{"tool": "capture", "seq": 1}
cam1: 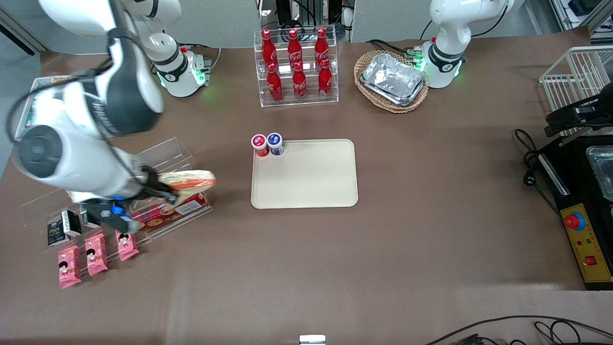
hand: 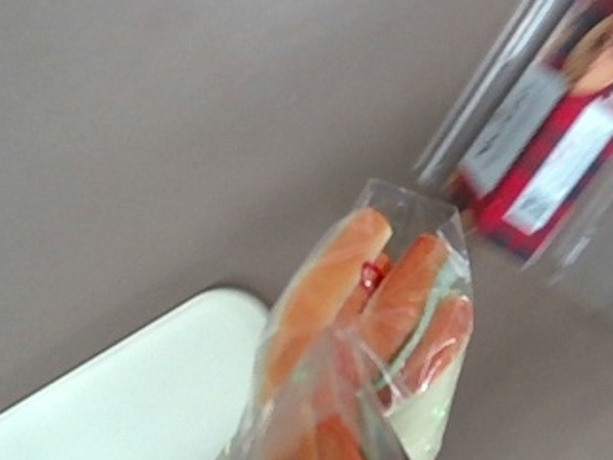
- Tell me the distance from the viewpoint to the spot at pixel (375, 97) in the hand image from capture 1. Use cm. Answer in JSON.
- {"estimate_cm": 47.0}
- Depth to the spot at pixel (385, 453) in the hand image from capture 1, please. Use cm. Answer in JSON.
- {"estimate_cm": 12.2}
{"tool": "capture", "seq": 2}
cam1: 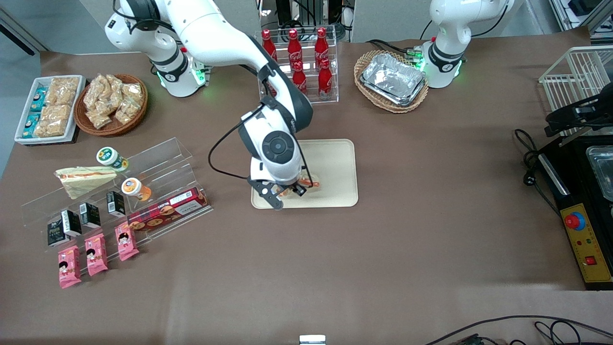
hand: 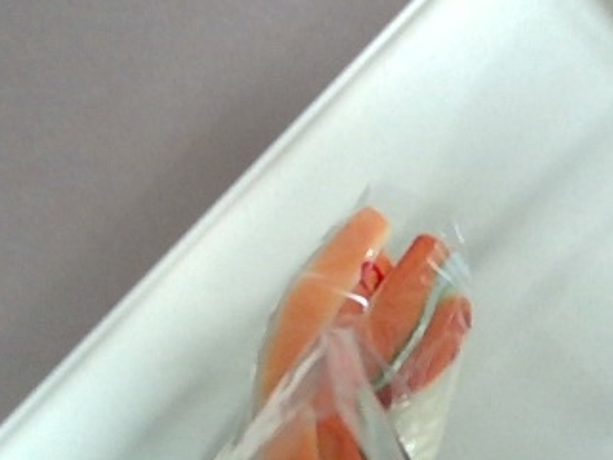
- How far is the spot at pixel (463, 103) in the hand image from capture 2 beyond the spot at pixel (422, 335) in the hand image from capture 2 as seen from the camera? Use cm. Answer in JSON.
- {"estimate_cm": 8.3}
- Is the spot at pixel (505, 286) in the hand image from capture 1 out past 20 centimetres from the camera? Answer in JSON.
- {"estimate": true}
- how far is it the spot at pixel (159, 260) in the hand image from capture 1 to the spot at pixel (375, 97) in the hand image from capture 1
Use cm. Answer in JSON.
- {"estimate_cm": 18.3}
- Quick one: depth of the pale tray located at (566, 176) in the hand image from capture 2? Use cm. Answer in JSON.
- {"estimate_cm": 26.4}
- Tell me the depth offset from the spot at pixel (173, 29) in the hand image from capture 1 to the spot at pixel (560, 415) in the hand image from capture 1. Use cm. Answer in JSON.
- {"estimate_cm": 8.0}
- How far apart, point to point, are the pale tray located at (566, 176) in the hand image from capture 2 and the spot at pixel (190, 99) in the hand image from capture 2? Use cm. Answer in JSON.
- {"estimate_cm": 13.9}
